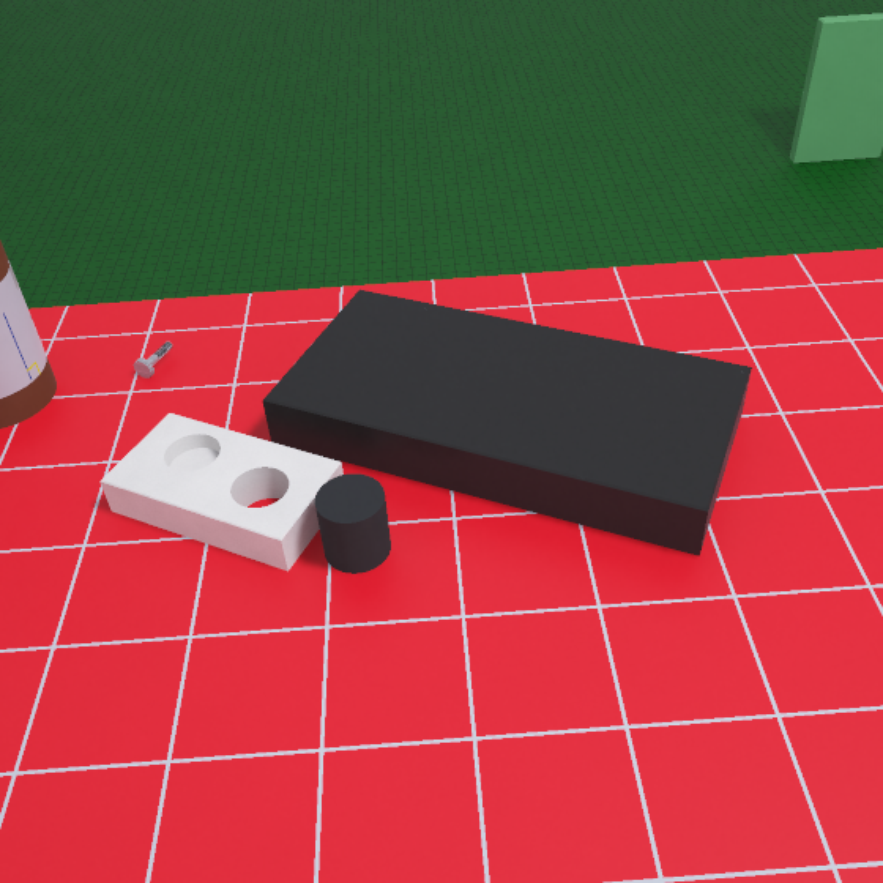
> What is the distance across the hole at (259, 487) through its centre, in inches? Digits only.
0.9
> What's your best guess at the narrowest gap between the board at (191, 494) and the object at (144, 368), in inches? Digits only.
1.9
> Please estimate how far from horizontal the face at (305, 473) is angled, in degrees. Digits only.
0
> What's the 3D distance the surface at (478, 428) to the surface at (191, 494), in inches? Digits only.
4.3
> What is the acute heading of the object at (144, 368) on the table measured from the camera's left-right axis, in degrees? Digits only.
66
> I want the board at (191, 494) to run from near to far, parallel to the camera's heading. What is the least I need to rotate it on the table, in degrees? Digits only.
63
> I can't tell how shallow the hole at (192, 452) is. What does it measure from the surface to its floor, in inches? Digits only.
0.3
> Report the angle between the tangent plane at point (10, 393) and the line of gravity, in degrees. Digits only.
1
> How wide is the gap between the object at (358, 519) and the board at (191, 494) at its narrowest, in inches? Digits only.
0.2
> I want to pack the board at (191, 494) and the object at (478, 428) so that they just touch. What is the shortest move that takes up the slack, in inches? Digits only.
0.5
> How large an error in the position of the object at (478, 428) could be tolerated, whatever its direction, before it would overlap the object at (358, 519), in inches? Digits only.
1.1
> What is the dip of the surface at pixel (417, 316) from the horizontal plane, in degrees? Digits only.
0
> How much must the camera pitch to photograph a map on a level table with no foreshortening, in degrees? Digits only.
49
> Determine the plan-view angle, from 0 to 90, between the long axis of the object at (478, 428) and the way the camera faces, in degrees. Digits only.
64
